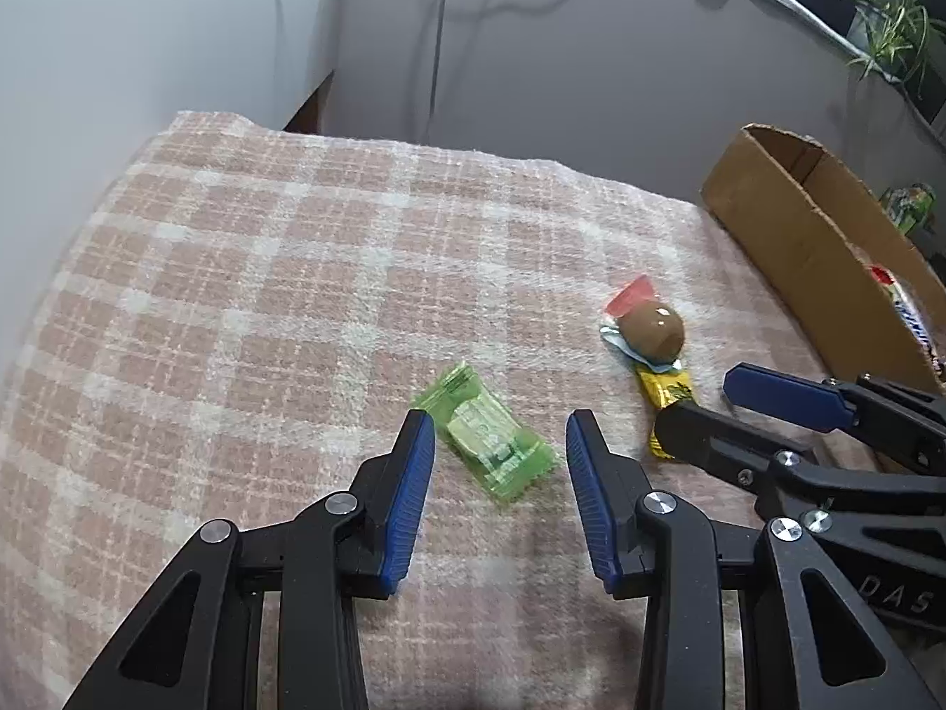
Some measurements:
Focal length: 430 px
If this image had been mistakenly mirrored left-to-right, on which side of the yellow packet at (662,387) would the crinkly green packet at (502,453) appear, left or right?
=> right
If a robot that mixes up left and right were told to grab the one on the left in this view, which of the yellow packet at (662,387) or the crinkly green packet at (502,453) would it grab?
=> the yellow packet
